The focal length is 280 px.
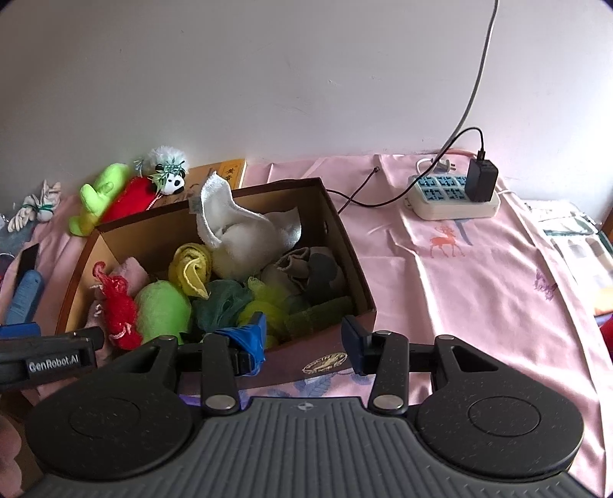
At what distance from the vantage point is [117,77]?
0.413 meters

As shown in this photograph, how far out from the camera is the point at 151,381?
58 mm

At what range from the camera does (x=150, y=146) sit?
54.2 centimetres

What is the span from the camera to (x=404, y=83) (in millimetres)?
484

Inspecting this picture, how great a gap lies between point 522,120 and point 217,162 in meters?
0.767

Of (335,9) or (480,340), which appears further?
(335,9)

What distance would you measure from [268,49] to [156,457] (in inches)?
22.32

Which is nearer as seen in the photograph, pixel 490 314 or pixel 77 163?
pixel 490 314

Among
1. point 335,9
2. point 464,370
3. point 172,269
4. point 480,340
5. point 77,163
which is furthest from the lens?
point 77,163

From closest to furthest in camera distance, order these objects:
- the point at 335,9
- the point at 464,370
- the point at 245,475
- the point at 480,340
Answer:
the point at 245,475
the point at 464,370
the point at 480,340
the point at 335,9

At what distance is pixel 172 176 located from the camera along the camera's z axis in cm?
52.1

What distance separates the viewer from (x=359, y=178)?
0.533 metres

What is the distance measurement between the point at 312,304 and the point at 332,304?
0.100ft

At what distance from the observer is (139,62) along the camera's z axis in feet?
1.323

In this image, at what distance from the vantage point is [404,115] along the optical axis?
21.14 inches

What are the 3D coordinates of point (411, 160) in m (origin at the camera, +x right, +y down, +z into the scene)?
(0.232, -0.194, 0.576)

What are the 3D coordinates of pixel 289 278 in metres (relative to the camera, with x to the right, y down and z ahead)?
(-0.019, 0.033, 0.323)

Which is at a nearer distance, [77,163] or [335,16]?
[335,16]

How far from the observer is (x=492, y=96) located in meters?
0.486

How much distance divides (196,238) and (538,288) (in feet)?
1.659

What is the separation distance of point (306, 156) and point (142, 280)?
1.391ft

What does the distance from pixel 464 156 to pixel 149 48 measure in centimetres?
72.4

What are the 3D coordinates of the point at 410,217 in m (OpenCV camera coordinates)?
(0.170, -0.053, 0.444)
